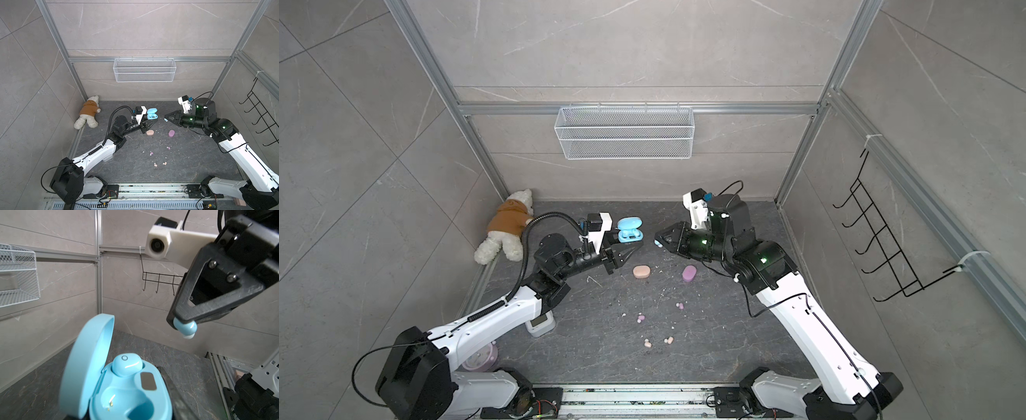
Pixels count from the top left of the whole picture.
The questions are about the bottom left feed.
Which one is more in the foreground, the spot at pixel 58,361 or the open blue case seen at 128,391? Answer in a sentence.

That would be the open blue case seen at 128,391.

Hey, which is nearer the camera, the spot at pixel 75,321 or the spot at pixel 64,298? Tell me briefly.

The spot at pixel 64,298, I think.

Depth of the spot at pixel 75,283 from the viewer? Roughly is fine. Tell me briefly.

Looks like 60 centimeters.

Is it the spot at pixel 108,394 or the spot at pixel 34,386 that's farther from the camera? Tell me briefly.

The spot at pixel 34,386, by depth.

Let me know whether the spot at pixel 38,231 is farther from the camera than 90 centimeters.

no

